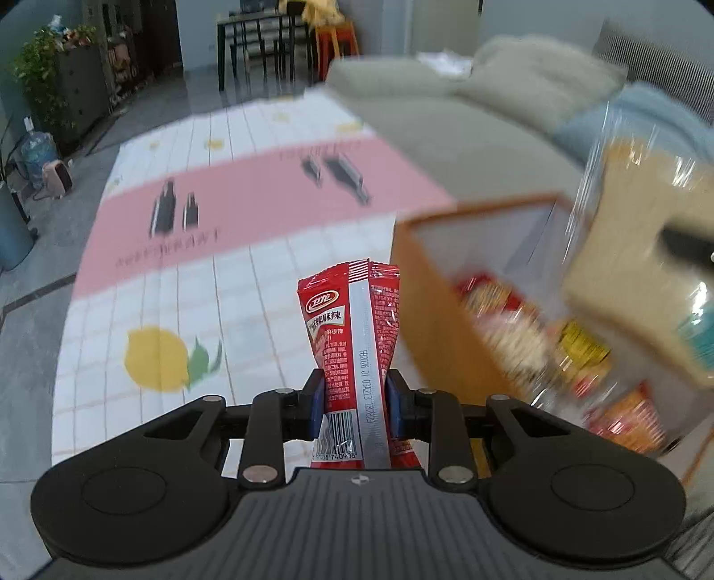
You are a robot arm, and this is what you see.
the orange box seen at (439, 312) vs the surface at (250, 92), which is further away surface at (250, 92)
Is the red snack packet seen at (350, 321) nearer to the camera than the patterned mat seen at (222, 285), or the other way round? red snack packet
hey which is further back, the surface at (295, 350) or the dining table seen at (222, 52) dining table seen at (222, 52)
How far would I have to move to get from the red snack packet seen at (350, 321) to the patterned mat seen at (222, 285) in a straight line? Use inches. 9.9
